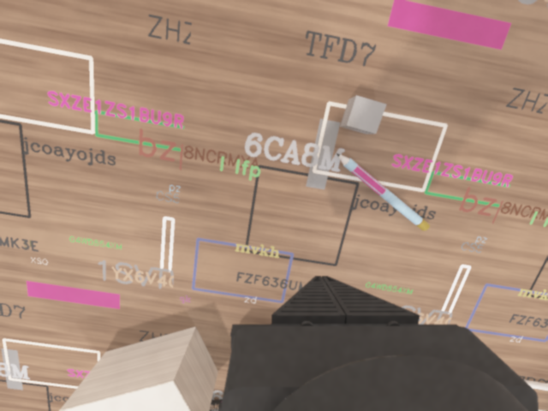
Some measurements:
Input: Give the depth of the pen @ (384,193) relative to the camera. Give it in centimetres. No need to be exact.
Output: 18 cm.
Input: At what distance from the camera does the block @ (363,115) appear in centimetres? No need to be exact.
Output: 16 cm.
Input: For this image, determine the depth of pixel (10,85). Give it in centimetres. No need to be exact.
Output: 17 cm.
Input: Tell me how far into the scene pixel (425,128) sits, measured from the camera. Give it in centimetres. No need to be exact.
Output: 18 cm.
